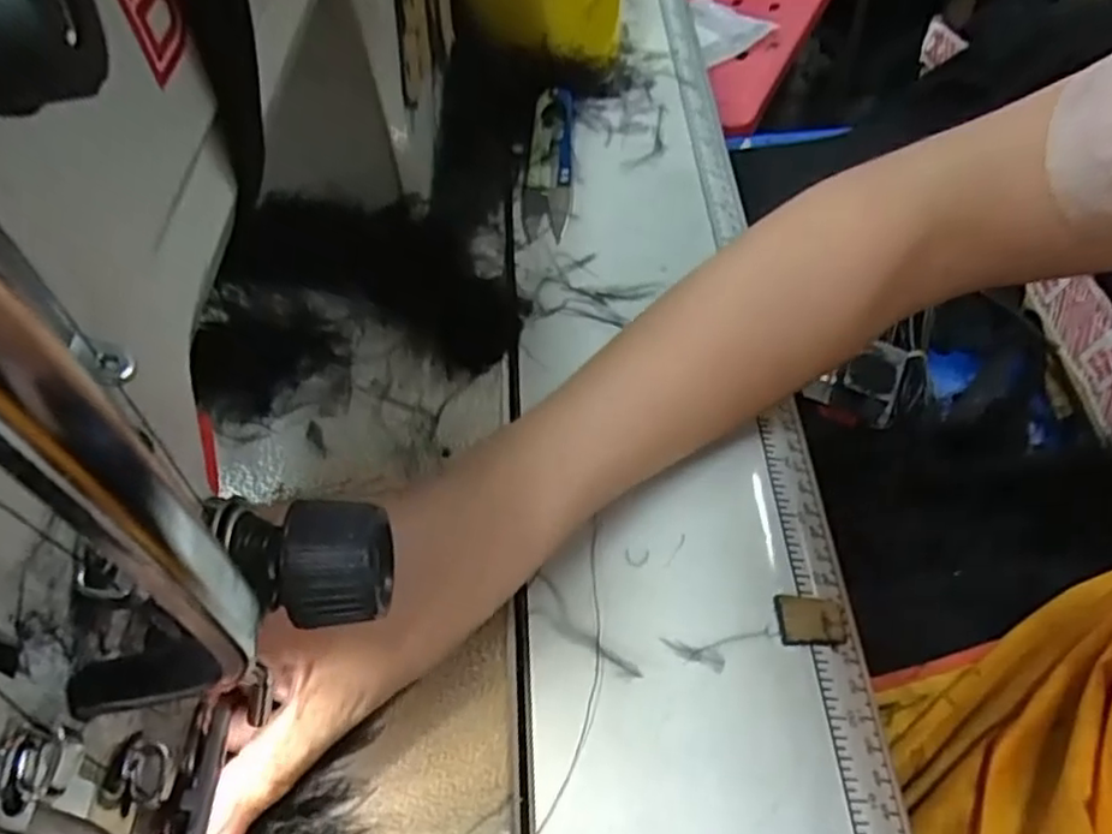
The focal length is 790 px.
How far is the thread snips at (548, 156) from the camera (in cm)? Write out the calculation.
Endpoints: (563, 91), (556, 241)
Physical span ≈ 7.3 cm
Span in the image = √((563 − 556)² + (241 − 91)²) = 150 px
Depth = focal length × physical span / span in the image = 790 × 7.3 / 150 = 38.4 cm
